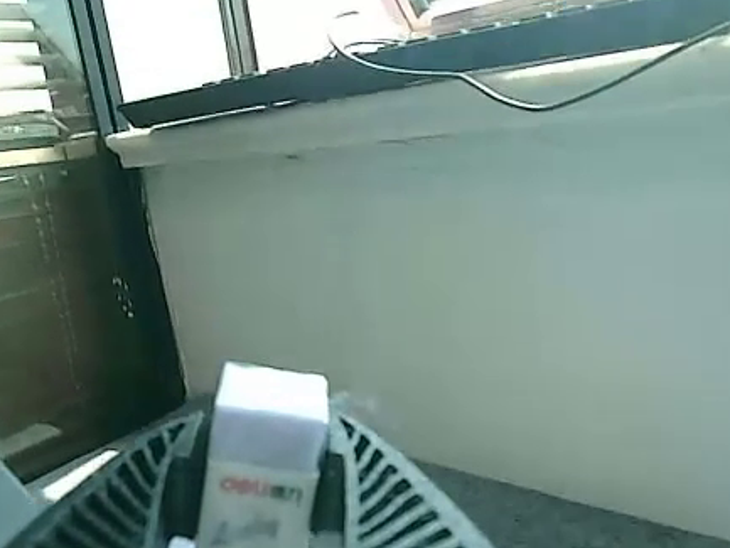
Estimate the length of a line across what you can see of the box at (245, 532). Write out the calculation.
Physical size ≈ 1.7 cm
Edges: (197, 525), (305, 542)
Size in the image = √((305 - 197)² + (542 - 525)²) = 109 px
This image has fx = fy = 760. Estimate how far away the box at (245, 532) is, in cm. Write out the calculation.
Distance = focal length · physical size / size in the image = 760 · 1.7 / 109 = 11.9 cm
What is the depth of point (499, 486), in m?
0.515
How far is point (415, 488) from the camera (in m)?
0.105
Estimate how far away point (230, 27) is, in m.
0.731
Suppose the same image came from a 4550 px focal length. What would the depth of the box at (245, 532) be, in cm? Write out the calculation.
Distance = focal length · physical size / size in the image = 4550 · 1.7 / 109 = 71.0 cm
